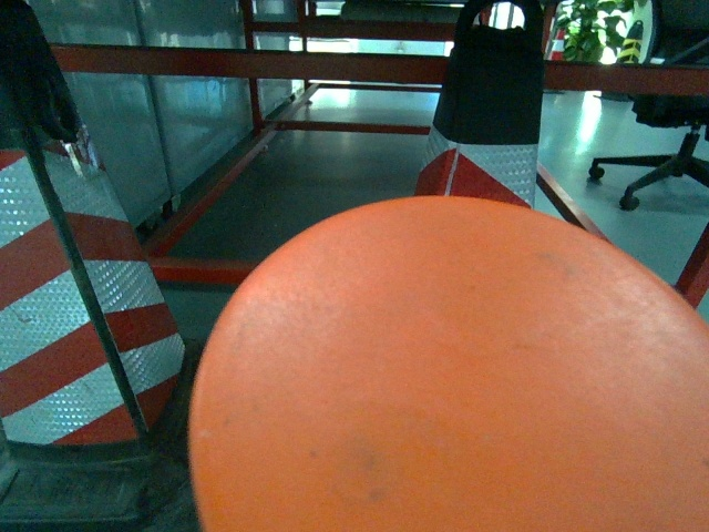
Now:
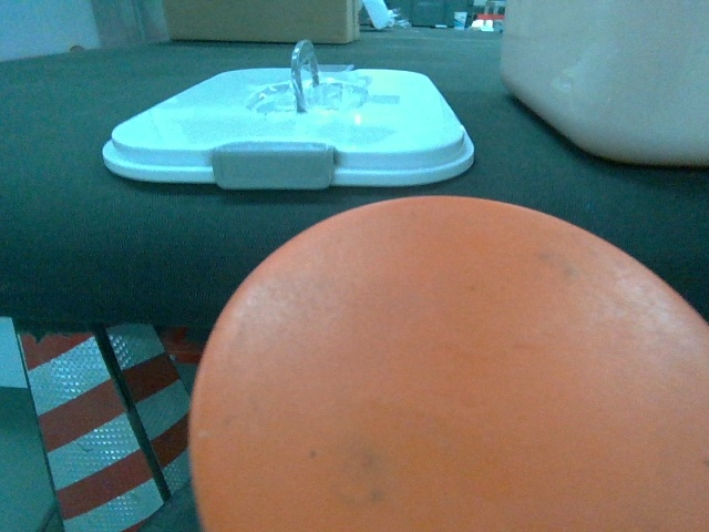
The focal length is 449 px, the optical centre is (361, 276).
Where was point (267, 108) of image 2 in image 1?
out of view
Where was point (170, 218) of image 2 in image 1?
out of view
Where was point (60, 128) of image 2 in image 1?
out of view
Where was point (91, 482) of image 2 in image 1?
[31, 365]
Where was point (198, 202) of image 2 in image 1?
out of view
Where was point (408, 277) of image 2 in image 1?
moved
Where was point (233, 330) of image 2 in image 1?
on the gripper
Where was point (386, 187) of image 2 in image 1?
out of view
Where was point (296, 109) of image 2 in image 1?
out of view
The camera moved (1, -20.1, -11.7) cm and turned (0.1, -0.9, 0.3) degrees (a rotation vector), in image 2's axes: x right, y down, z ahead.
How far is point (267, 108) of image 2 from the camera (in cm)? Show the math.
Same point in image 1: out of view, so can't triangulate
Depth ~ 34.4 cm
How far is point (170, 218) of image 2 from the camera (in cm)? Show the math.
Same point in image 1: out of view, so can't triangulate
Depth ~ 24.0 cm
